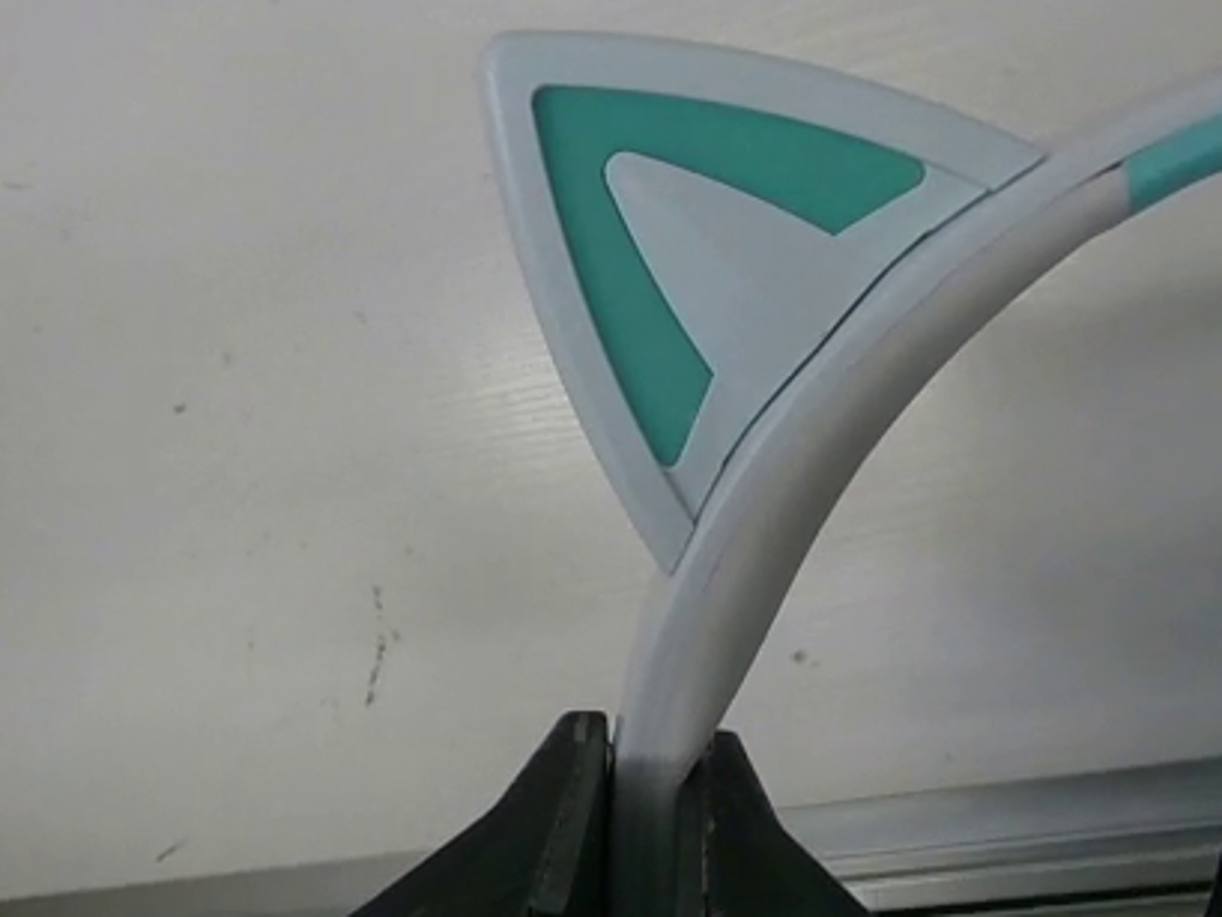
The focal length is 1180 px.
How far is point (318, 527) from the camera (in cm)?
37.9
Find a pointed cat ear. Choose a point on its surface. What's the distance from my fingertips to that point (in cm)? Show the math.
Where the fingertips would meet: at (651, 745), depth: about 14.9 cm
Pointed cat ear: at (709, 201), depth: about 10.9 cm
Ahead = object depth - fingertip depth = 10.9 - 14.9 = -4.0 cm
Right of the fingertips: about 0.7 cm
Down from the fingertips: about -5.5 cm
Distance = sqrt(ahead^2 + right^2 + down^2) = sqrt((-4.0)^2 + 0.7^2 + (-5.5)^2) = 6.8 cm
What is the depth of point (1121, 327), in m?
0.30
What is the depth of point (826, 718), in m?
0.34
